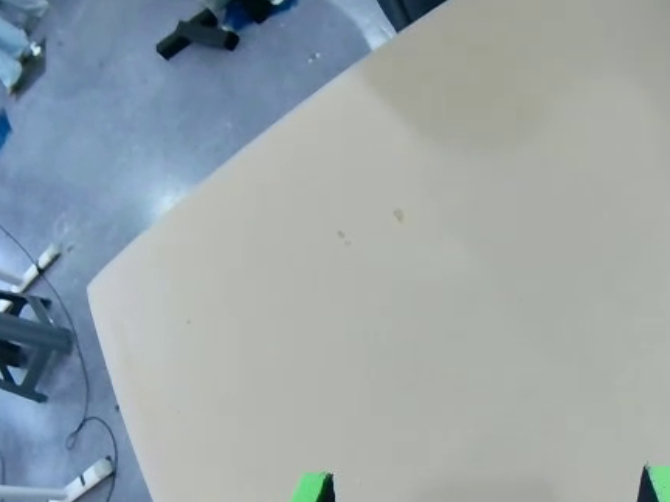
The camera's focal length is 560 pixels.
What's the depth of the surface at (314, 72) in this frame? Looks like 179.4 centimeters.
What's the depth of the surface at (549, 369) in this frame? Looks like 40.4 centimeters.
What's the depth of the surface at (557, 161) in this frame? Looks like 45.4 centimeters.
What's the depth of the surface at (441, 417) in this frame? Looks like 43.0 centimeters.
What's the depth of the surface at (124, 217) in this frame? Looks like 196.3 centimeters.
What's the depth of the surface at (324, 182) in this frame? Looks like 55.1 centimeters.
